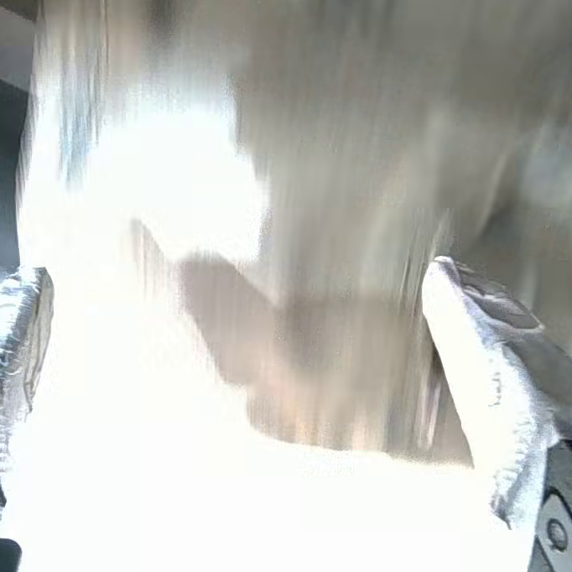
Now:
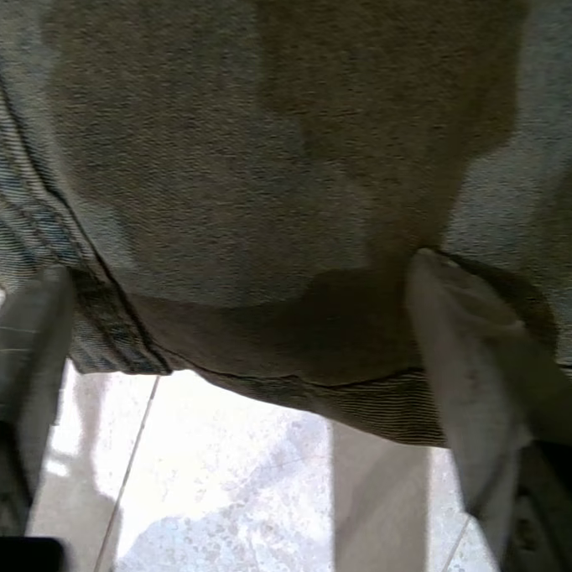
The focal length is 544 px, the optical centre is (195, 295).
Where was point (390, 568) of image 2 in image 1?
out of view
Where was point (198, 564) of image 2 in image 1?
out of view
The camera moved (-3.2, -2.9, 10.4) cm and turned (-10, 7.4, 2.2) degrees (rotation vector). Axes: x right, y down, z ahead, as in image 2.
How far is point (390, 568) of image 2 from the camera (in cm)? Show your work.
Match in image 1: out of view, so can't triangulate
Depth by eye ≈ 53.7 cm
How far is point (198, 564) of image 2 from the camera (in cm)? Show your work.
Match in image 1: out of view, so can't triangulate
Depth by eye ≈ 55.4 cm
